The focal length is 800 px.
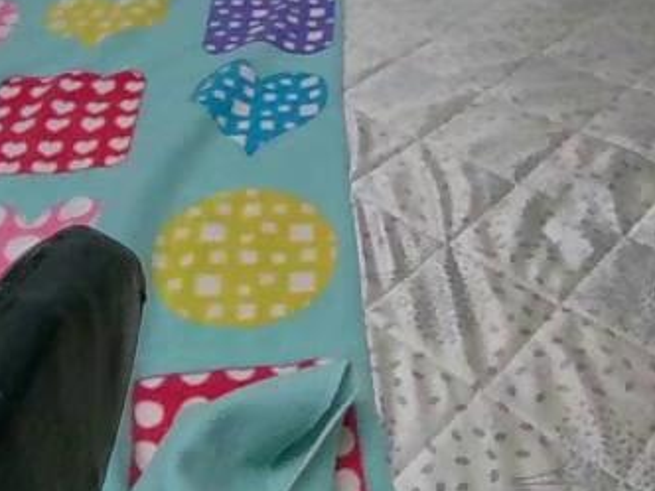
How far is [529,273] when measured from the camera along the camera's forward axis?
579 millimetres

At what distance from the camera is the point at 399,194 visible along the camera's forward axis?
63.7cm

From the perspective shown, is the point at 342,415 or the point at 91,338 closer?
the point at 91,338

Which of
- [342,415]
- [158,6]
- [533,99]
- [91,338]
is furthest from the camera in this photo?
[158,6]

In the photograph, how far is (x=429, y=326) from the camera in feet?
1.78

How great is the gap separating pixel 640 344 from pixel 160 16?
56.4 centimetres

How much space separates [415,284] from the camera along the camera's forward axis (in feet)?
1.87

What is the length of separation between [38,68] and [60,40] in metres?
0.05

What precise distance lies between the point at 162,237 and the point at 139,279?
49.1cm

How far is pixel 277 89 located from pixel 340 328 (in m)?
0.28

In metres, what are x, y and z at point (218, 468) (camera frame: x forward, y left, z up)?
(0.410, 0.056, -0.115)

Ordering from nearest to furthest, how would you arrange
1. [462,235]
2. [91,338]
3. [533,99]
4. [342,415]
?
[91,338] < [342,415] < [462,235] < [533,99]

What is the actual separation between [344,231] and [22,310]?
527mm

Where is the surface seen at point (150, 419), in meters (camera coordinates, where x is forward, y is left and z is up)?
(0.480, 0.106, -0.105)

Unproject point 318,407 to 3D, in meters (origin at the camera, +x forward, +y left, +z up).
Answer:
(0.434, 0.004, -0.088)

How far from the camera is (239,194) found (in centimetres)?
62.3

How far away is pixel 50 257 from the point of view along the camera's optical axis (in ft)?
0.28

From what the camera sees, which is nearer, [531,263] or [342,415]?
[342,415]

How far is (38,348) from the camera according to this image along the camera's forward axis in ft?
0.23

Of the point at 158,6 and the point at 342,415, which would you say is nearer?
the point at 342,415

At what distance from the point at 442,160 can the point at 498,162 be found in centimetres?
4.7

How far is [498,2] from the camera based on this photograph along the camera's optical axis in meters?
0.86

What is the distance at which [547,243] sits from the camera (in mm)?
601
